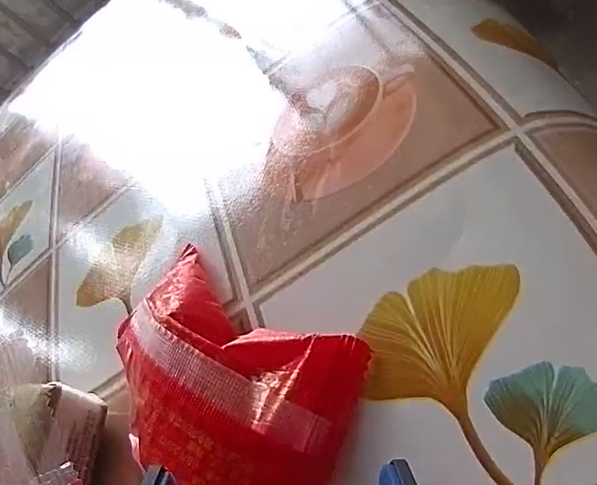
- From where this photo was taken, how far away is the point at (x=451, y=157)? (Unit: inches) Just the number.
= 6.0
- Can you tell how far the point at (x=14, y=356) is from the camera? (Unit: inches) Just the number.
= 9.0
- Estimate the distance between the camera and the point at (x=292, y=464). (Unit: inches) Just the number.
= 4.6
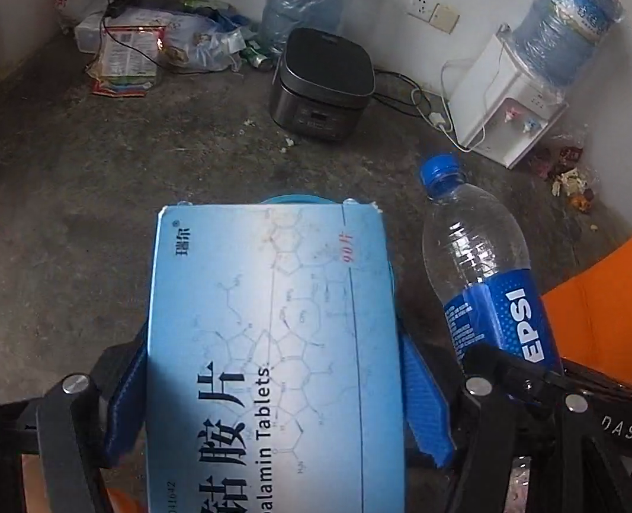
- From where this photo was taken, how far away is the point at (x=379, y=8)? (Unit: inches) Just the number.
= 38.8
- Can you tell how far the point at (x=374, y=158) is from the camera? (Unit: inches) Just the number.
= 37.2
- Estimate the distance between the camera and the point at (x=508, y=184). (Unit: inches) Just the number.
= 44.5
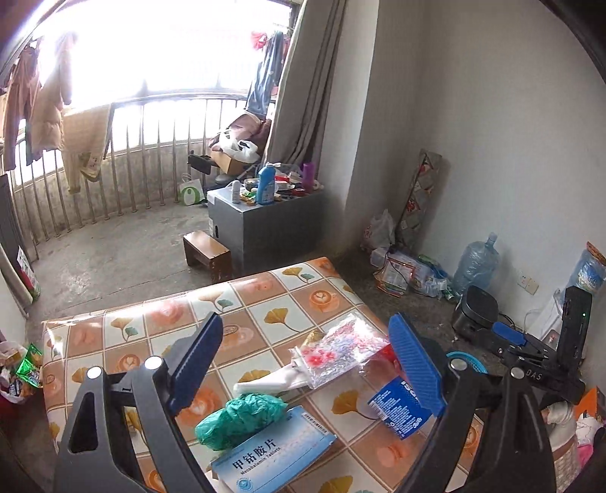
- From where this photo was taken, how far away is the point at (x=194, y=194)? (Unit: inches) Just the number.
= 74.8
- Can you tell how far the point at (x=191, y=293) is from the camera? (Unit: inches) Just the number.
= 16.6
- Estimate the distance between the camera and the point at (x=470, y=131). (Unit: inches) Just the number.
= 40.5
